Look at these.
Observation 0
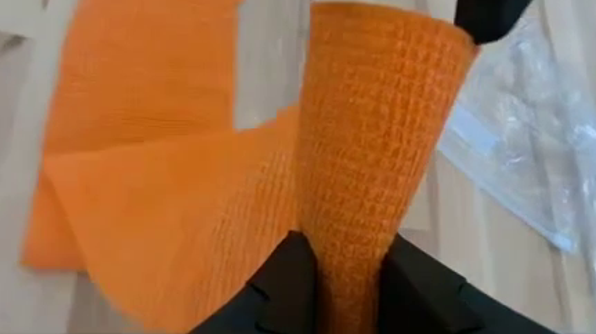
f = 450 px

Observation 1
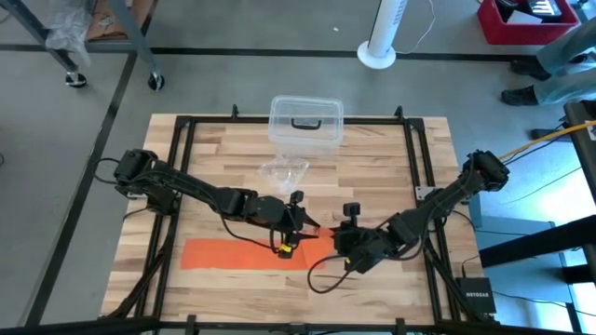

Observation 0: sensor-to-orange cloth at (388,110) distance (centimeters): 7.6
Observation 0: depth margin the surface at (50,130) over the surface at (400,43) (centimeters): 16.2
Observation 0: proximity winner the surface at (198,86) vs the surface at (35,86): surface at (35,86)
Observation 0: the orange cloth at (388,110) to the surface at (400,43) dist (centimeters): 1.1
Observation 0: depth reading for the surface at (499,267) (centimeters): 33.1
